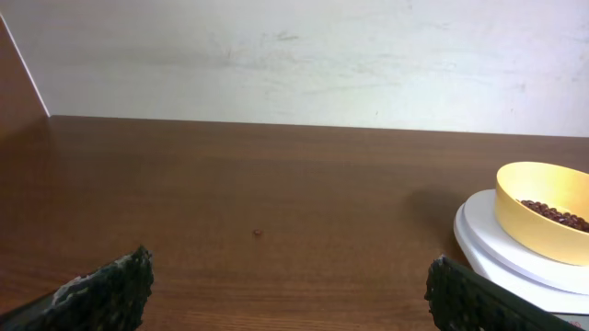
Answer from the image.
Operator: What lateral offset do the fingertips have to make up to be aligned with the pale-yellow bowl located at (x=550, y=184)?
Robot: Right: 28.3 cm
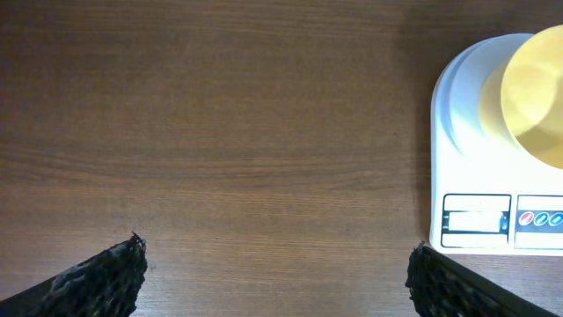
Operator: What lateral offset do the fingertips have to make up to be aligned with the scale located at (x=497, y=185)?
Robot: Right: 21.6 cm
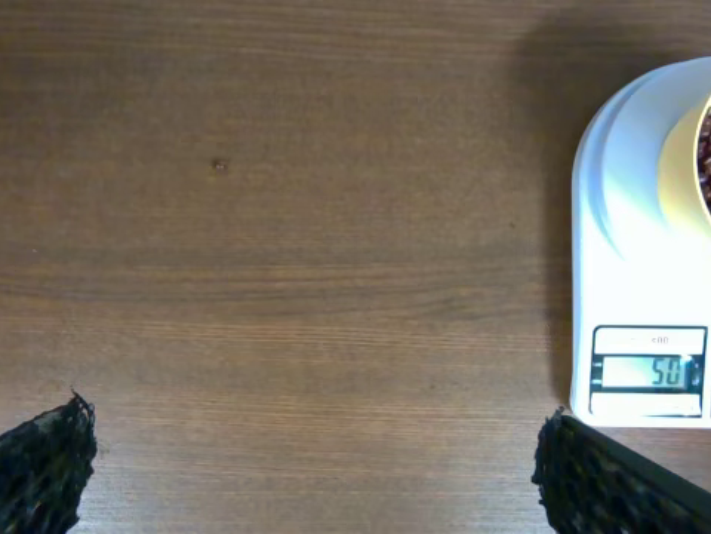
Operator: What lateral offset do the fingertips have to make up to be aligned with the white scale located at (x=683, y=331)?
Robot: Right: 21.6 cm
